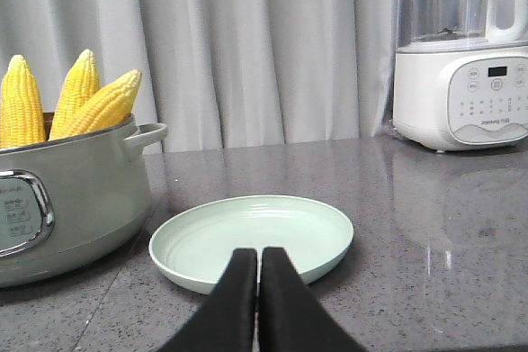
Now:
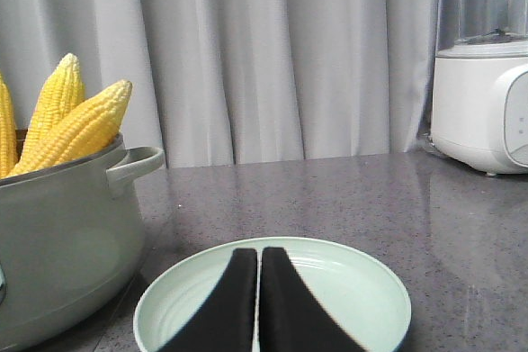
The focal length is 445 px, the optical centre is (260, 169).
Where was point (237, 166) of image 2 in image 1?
[226, 150]
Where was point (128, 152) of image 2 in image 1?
[138, 128]
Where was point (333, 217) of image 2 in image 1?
[305, 185]
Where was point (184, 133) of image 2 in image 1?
[178, 121]
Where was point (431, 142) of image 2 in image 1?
[393, 127]
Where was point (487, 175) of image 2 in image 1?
[437, 152]
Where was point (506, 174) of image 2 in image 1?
[451, 150]
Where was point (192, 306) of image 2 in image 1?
[192, 243]
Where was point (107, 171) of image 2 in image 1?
[124, 139]
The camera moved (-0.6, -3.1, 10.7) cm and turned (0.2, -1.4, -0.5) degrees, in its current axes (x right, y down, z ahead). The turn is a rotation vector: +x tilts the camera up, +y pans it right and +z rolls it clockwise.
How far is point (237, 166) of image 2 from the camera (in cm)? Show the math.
Match in image 1: (226, 150)
Lens distortion: small
Corrected for the turn = (226, 150) rotated by (-0.2, 1.4, 0.5) degrees = (237, 151)
Parallax in y = 151 - 166 = -15 px
Pixels from centre = 151 - 169 = -18 px
Depth = (focal length * move down - pixels from centre * move ahead) / parallax = (445 * (-3.1) - (-18) * 10.7) / (-15) = (-1379.5 - (-192.6)) / (-15) = -1186.9 / (-15) = 79.1 cm
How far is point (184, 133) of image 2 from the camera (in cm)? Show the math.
Match in image 1: (178, 121)
Lens distortion: small
Corrected for the turn = (178, 121) rotated by (-0.2, 1.4, 0.5) degrees = (190, 122)
Parallax in y = 122 - 133 = -11 px
Pixels from centre = 122 - 169 = -47 px
Depth = (focal length * move down - pixels from centre * move ahead) / parallax = (445 * (-3.1) - (-47) * 10.7) / (-11) = (-1379.5 - (-502.9)) / (-11) = -876.6 / (-11) = 79.7 cm
